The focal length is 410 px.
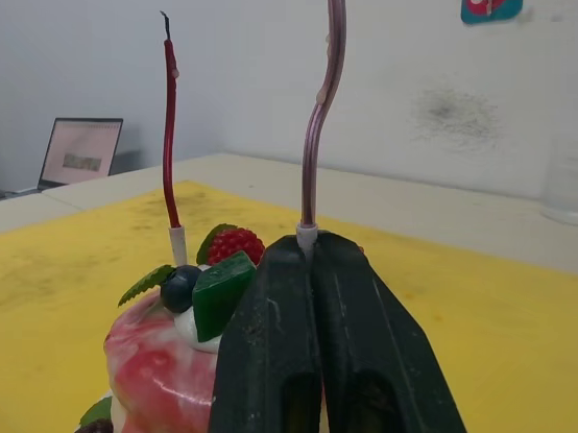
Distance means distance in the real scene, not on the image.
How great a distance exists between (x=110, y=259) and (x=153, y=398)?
0.27m

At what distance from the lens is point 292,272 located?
75 millimetres

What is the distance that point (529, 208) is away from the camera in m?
0.51

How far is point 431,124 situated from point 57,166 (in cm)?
101.6

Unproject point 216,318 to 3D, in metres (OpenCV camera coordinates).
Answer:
(-0.020, 0.027, 0.110)

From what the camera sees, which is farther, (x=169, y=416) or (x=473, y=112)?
(x=473, y=112)

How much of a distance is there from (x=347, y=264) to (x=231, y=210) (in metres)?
0.39

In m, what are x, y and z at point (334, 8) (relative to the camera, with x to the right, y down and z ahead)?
(0.009, -0.040, 0.078)

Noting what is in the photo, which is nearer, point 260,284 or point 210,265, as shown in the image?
point 260,284

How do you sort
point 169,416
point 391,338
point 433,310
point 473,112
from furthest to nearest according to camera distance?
point 473,112 → point 433,310 → point 169,416 → point 391,338

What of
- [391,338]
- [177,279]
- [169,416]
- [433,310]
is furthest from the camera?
[433,310]

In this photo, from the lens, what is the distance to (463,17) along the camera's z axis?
1.794 feet

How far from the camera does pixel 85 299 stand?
10.87 inches

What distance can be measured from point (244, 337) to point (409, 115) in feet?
2.03

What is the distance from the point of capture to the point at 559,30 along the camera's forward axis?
0.49 meters

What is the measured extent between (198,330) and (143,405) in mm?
23

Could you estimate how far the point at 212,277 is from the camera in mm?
114

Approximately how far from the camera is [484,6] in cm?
52.9

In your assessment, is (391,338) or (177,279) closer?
(391,338)

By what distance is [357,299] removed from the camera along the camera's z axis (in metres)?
0.07

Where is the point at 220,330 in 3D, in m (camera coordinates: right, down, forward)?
(-0.019, 0.030, 0.110)

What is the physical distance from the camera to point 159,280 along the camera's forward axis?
0.412 feet

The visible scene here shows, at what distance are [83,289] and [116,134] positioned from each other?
822 mm
